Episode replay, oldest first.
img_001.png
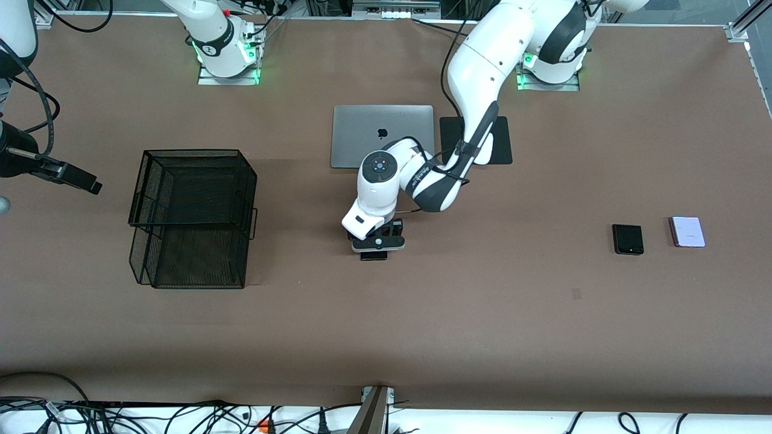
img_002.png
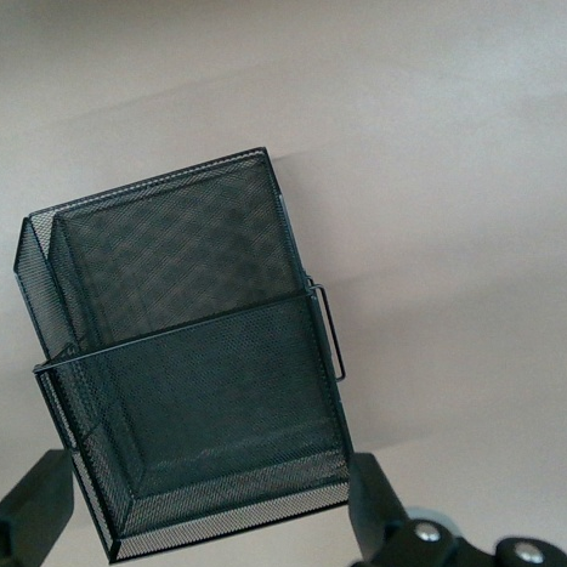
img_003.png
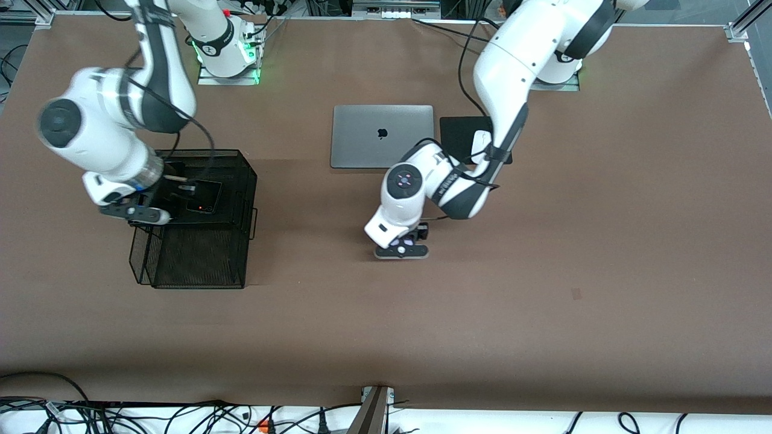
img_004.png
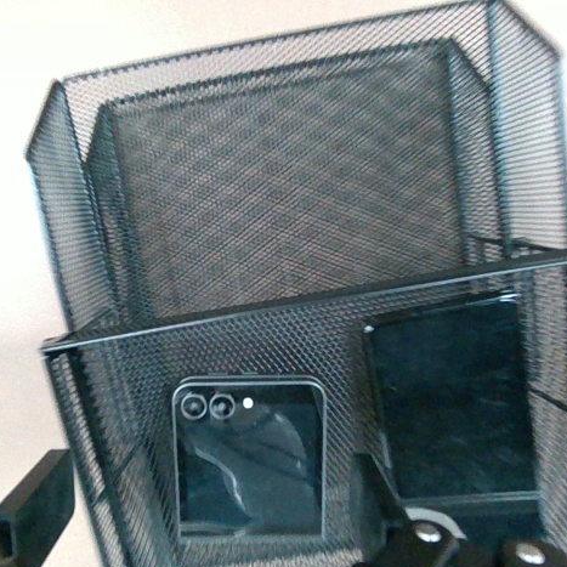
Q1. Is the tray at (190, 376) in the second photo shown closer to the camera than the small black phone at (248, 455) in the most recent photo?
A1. no

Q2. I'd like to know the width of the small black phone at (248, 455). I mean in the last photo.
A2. 2.7 in

